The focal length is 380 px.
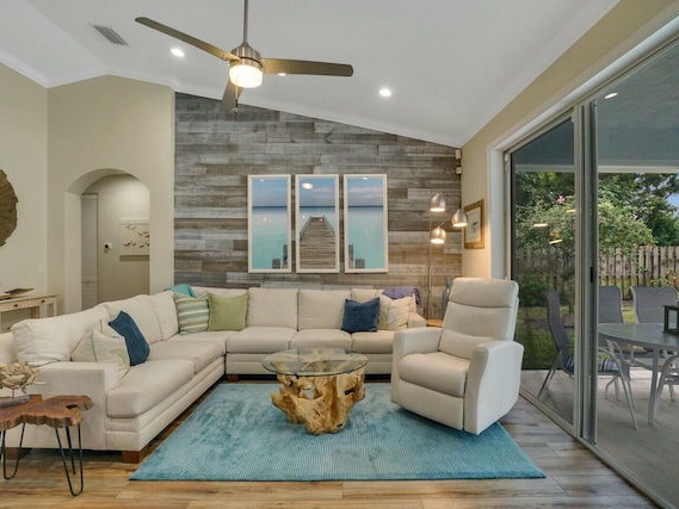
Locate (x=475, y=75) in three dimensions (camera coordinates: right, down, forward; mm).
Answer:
(1207, -1585, 3342)

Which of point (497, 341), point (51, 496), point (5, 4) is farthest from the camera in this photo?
point (5, 4)

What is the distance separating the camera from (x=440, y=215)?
498cm

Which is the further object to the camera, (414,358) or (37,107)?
(37,107)

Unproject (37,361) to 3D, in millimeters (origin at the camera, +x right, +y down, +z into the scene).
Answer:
(-1911, 681, 2477)

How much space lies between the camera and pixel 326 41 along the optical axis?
3280 mm

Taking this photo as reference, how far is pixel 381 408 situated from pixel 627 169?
245 centimetres

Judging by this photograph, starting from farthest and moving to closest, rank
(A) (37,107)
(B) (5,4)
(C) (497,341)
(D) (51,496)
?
(A) (37,107)
(B) (5,4)
(C) (497,341)
(D) (51,496)

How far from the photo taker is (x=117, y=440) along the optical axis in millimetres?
2404

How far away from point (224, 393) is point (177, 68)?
3.70 metres

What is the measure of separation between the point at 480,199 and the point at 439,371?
2282 millimetres

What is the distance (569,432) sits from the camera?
2720 millimetres

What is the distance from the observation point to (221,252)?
5.02 meters

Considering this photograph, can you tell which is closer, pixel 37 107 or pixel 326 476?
pixel 326 476

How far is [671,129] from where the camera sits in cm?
191

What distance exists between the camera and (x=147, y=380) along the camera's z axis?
255cm

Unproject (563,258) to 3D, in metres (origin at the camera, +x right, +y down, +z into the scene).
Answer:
(1.73, 0.03, 2.89)

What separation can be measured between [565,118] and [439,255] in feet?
7.91

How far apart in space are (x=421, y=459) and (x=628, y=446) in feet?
4.09

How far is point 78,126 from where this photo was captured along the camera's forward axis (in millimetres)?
4943

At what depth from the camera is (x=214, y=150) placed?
5.02 meters

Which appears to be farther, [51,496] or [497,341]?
[497,341]

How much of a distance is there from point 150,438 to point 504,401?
8.10 ft
